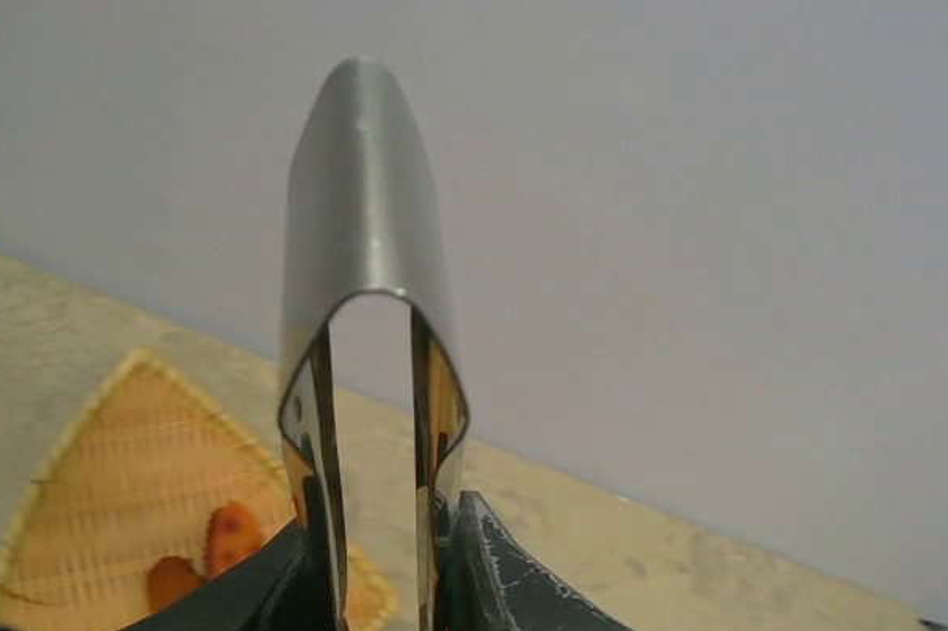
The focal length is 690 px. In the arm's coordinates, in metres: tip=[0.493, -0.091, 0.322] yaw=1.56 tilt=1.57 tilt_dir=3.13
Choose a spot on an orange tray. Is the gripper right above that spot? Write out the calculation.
Orange tray: pixel (133, 464)
Where the gripper would land: below the picture
Gap right in the picture ≈ -0.063 m
Gap up in the picture ≈ 0.164 m
Picture right, in the arm's axes = (cos(yaw), sin(yaw)) = (cos(1.56), sin(1.56)) = (0.011, 1.000)
Picture up, in the arm's axes = (-sin(yaw), cos(yaw)) = (-1.000, 0.011)
Move = gap right × picture right + gap up × picture up = -0.063 × (0.011, 1.000) + 0.164 × (-1.000, 0.011) = (-0.165, -0.061) m
Target = tip + move = (0.493, -0.091) + (-0.165, -0.061) = (0.328, -0.152) m
Distance to move = √((-0.165)² + (-0.061)²) = 0.176 m
Lined up (within 0.02 m)? 0.176 ≥ 0.02, so no
